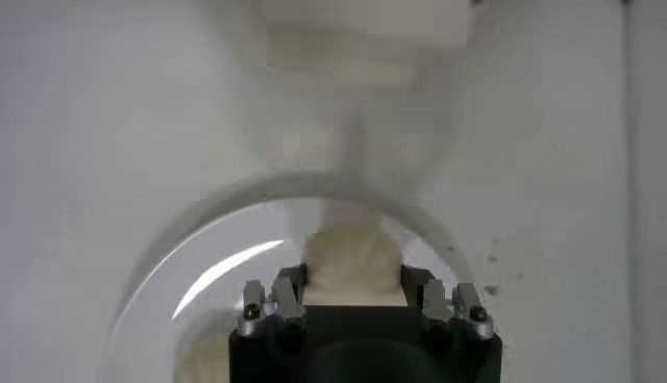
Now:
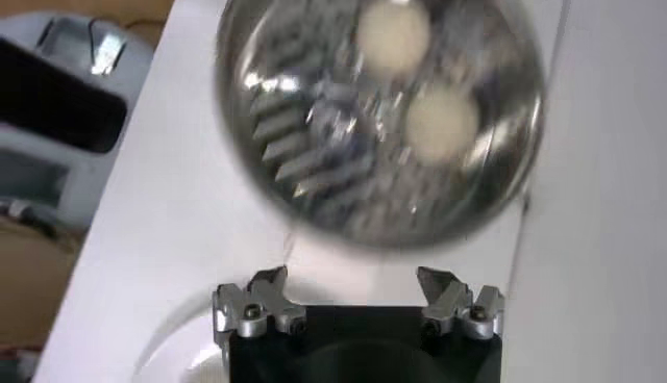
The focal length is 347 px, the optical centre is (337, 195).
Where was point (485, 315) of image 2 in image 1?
on the gripper
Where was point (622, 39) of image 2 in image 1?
out of view
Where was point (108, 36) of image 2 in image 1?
out of view
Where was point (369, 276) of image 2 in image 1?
[422, 140]
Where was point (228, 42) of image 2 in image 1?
out of view
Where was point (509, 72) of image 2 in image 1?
out of view
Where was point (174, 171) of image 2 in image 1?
[93, 45]
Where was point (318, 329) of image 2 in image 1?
on the gripper
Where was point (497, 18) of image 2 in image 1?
out of view
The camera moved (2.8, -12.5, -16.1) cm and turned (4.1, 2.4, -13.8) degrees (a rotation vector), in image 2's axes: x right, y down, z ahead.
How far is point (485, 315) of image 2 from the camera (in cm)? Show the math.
Match in image 1: it moves with the camera, so can't triangulate
Depth ≈ 15.2 cm
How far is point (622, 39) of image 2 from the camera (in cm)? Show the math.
Match in image 1: out of view, so can't triangulate
Depth ≈ 61.0 cm
